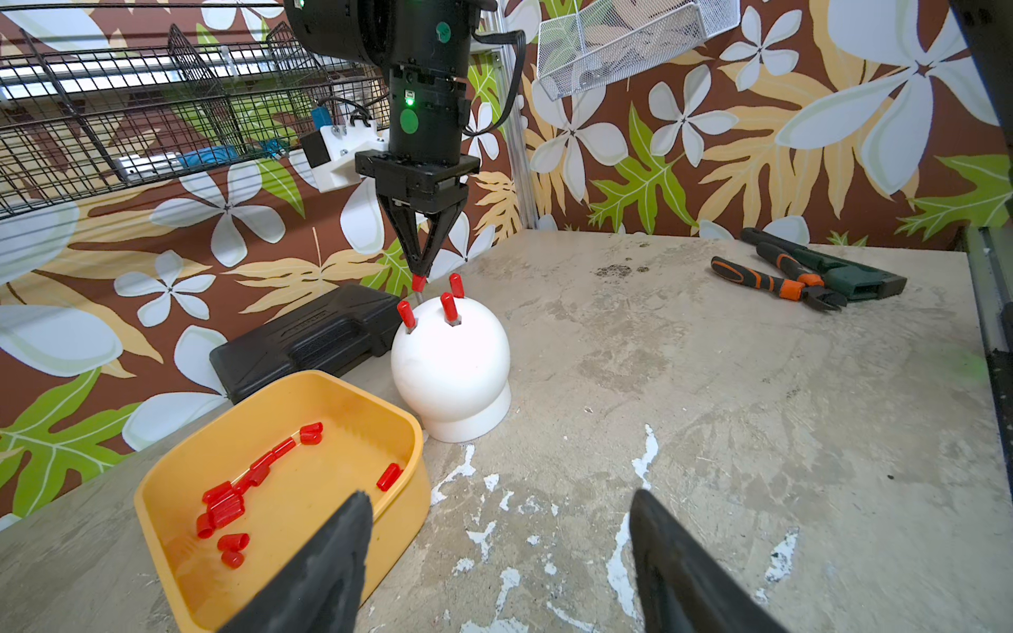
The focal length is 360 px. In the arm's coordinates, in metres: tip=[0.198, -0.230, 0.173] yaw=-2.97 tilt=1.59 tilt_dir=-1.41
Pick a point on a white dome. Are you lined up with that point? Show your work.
White dome: at (449, 373)
Going straight down, the gripper lands: below the picture
Gap right in the picture ≈ -0.062 m
Gap up in the picture ≈ 0.188 m
Picture right, in the arm's axes = (cos(yaw), sin(yaw)) = (cos(-2.97), sin(-2.97)) = (-0.985, -0.171)
Picture up, in the arm's axes = (-sin(yaw), cos(yaw)) = (0.171, -0.985)
Move = gap right × picture right + gap up × picture up = -0.062 × (-0.985, -0.171) + 0.188 × (0.171, -0.985) = (0.093, -0.175) m
Goal = tip + move = (0.198, -0.230) + (0.093, -0.175) = (0.291, -0.405) m
Distance to move = √(0.093² + (-0.175)²) = 0.198 m
Lined up (within 0.02 m)? 0.198 ≥ 0.02, so no
